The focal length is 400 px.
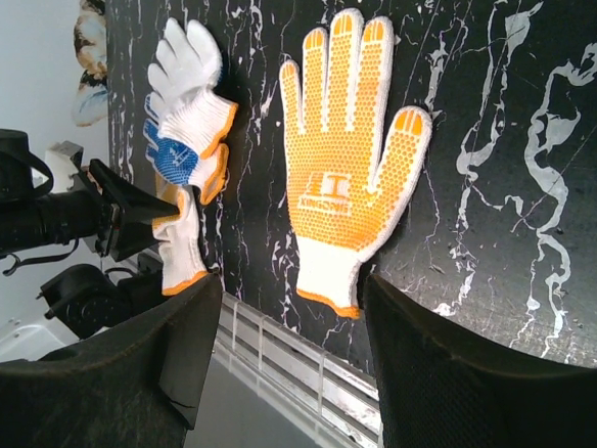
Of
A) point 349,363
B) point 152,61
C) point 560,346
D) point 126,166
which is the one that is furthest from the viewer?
point 126,166

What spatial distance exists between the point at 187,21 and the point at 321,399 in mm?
450

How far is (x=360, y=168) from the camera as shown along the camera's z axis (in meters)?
0.306

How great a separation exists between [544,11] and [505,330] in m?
0.181

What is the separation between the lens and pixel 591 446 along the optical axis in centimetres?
4.0

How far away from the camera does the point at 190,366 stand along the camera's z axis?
0.344 ft

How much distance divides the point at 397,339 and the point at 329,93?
0.843ft

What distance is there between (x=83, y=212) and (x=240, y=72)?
233 mm

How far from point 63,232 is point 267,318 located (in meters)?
0.239

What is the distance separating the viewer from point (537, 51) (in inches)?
8.52

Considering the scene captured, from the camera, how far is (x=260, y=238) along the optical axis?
0.415 meters

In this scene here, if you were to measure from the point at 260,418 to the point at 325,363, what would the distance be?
14.4 cm

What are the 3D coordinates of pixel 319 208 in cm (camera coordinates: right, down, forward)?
(1.7, -1.3, 32.8)

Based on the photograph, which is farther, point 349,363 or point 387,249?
point 349,363

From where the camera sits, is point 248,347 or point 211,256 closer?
point 248,347

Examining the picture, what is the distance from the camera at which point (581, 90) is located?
20.3 centimetres

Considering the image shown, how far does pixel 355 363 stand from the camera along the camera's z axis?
335mm

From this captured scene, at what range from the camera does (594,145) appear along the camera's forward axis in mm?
201

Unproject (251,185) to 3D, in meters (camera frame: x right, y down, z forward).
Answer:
(-0.048, -0.040, 0.417)

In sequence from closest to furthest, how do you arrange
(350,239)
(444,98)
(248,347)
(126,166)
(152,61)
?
1. (444,98)
2. (350,239)
3. (248,347)
4. (152,61)
5. (126,166)

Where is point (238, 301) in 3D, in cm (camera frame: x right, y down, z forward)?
(-6.9, 8.9, 45.9)

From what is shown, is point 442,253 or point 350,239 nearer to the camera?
point 442,253

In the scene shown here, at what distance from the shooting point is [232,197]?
447mm
